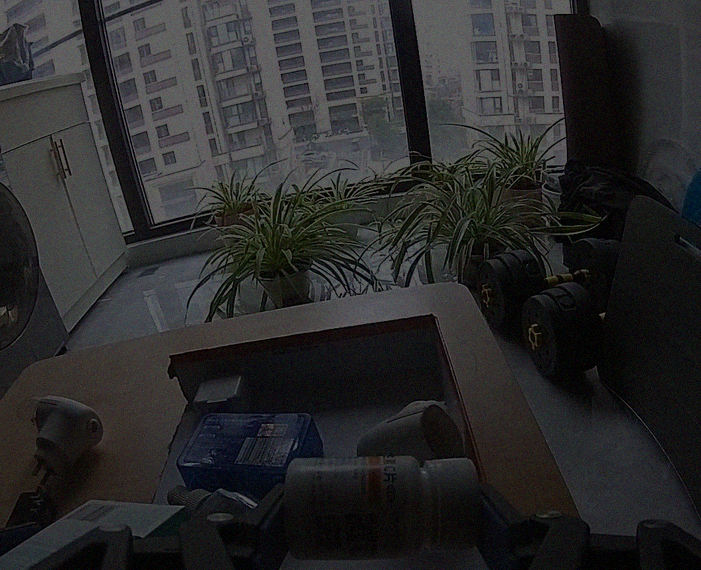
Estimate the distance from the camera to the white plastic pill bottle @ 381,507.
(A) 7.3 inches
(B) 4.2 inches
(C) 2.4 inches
B
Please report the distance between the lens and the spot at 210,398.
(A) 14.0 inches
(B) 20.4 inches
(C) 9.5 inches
A
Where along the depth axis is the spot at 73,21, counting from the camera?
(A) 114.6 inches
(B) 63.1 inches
B
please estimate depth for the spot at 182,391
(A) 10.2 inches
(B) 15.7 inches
B
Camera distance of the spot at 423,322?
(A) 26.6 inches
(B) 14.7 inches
B
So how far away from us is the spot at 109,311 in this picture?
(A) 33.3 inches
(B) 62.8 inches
B
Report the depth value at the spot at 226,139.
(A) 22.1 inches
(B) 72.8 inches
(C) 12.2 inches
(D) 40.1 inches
B
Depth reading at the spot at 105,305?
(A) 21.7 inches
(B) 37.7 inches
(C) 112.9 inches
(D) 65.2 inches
D
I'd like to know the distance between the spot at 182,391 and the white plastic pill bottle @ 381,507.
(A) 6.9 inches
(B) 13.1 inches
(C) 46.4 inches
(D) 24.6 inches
B
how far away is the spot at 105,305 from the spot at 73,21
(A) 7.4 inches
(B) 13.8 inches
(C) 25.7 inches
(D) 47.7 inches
D
